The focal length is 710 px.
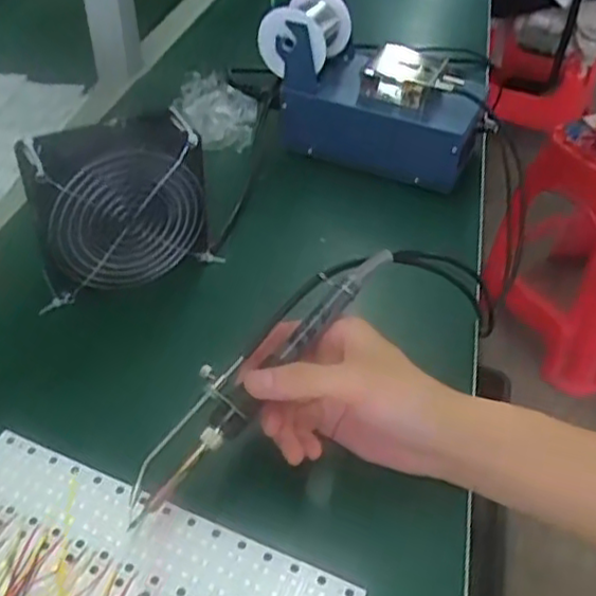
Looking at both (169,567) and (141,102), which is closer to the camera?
(169,567)

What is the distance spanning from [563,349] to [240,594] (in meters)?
1.239

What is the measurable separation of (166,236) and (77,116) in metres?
0.290

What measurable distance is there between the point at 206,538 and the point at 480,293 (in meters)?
0.251

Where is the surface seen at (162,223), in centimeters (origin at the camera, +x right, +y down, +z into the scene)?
(-10.0, -5.5, 52.3)

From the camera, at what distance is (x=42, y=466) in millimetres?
425

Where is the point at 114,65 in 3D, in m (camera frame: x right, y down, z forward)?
(-0.204, -0.260, 0.791)

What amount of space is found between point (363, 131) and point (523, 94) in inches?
56.84

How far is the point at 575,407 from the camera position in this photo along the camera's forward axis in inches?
61.01

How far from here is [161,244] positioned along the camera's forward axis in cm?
53.1

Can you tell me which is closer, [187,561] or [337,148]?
[187,561]

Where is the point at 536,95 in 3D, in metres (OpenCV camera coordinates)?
(0.661, -0.561, 1.948)

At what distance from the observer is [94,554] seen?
0.385 meters

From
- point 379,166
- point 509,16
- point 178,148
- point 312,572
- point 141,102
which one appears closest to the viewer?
point 312,572

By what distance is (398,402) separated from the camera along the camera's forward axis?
38.4 centimetres

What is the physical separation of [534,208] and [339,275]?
110.5 centimetres

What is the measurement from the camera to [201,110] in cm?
69.6

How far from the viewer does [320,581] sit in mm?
375

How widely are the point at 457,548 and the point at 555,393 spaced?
121.6 centimetres

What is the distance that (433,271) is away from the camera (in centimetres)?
46.3

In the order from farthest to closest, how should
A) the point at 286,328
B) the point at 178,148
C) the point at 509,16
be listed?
the point at 509,16
the point at 178,148
the point at 286,328

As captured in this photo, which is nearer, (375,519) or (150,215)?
(375,519)

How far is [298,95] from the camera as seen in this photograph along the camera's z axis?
2.164 feet
